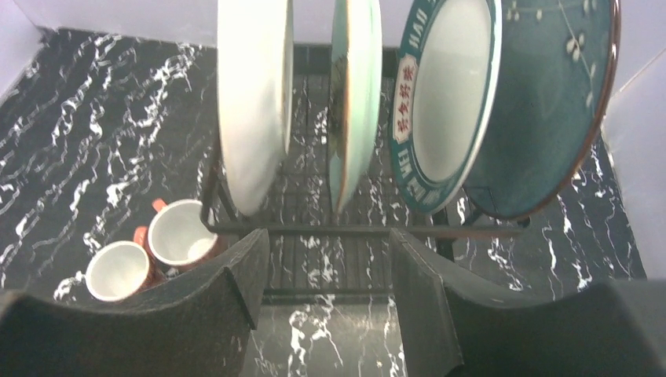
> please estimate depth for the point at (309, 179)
565 mm
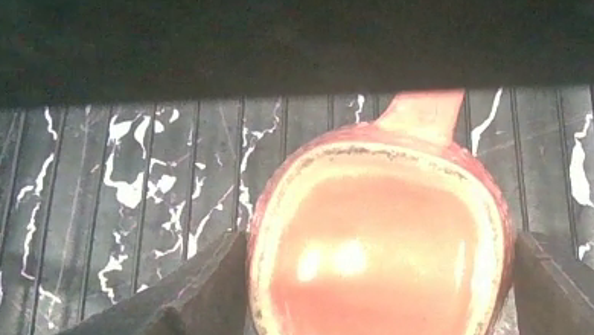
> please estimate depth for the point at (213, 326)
117 mm
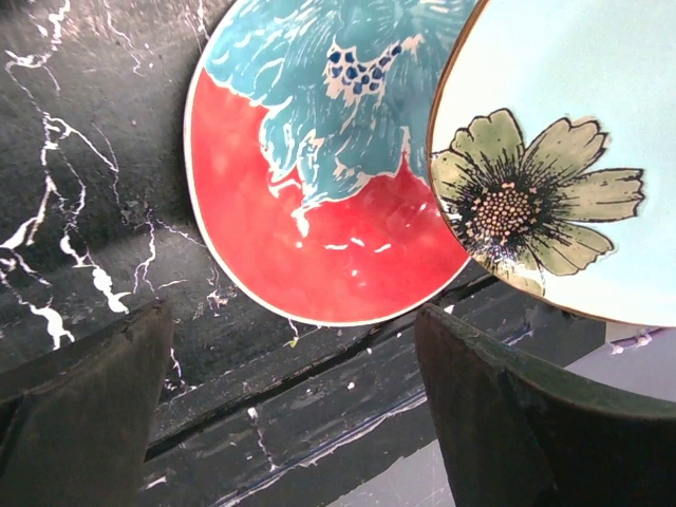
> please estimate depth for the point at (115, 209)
234 mm
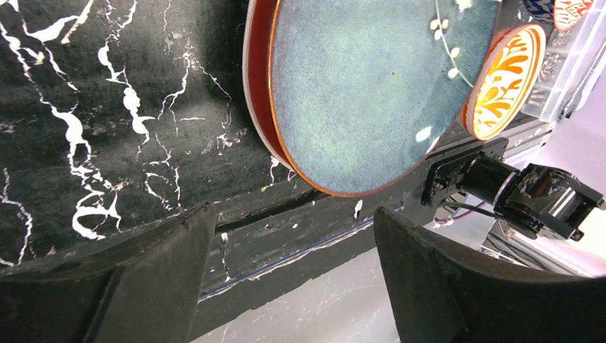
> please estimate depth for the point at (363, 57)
210 mm
